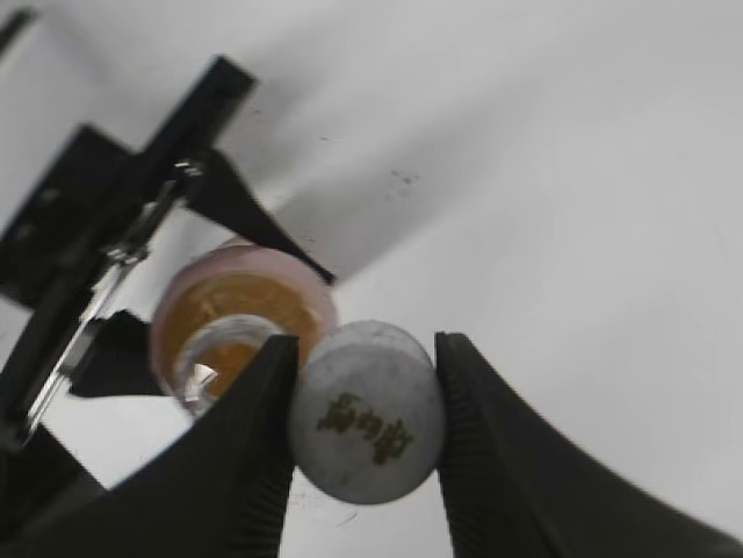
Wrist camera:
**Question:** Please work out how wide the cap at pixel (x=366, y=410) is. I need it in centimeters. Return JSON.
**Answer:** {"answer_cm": 2.8}

